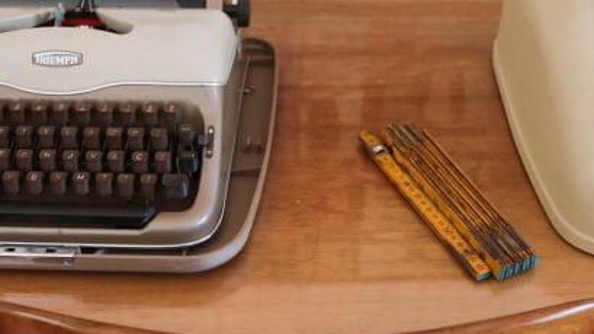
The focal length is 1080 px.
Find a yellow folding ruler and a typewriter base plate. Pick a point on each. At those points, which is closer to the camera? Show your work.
Yellow folding ruler: at (424, 208), depth ≈ 92.9 cm
Typewriter base plate: at (106, 257), depth ≈ 84.4 cm
Compare the depths: 84.4 < 92.9
Closer: typewriter base plate
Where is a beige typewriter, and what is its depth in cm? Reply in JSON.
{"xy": [76, 127], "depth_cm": 88.5}
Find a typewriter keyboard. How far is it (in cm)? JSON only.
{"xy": [48, 160], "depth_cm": 86.7}
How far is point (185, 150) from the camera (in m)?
0.88
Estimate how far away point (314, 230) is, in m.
0.91
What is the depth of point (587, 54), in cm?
92.2
